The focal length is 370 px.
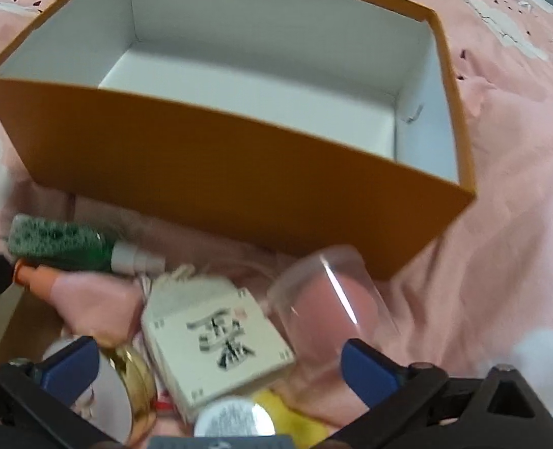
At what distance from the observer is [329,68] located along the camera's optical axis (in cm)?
36.8

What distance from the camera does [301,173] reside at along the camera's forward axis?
18.8cm

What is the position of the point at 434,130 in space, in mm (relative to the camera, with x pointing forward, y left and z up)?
(247, -112, 66)

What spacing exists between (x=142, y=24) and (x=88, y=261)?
271 millimetres

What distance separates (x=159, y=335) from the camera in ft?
0.655

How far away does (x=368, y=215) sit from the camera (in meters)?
0.204

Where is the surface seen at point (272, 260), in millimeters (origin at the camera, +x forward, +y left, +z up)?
(264, 3, -25)

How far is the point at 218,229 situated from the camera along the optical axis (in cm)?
25.7

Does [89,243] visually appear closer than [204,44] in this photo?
Yes

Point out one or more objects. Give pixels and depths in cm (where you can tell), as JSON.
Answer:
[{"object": "orange-capped tube", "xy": [37, 278], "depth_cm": 22.0}, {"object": "green patterned bottle", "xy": [59, 241], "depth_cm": 22.8}, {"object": "round white lid", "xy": [236, 419], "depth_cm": 16.5}, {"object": "clear cup", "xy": [329, 305]}, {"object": "round gold-rimmed mirror", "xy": [125, 396]}]

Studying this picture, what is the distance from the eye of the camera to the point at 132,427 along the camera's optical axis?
6.75 inches

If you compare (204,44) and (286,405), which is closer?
(286,405)

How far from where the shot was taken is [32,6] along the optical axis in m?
0.408

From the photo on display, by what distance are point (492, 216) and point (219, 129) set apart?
200 mm

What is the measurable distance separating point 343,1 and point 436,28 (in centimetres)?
8.5

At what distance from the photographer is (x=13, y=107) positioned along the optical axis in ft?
0.609

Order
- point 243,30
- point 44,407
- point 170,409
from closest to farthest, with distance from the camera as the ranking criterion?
point 44,407 → point 170,409 → point 243,30

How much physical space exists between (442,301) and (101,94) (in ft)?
0.785
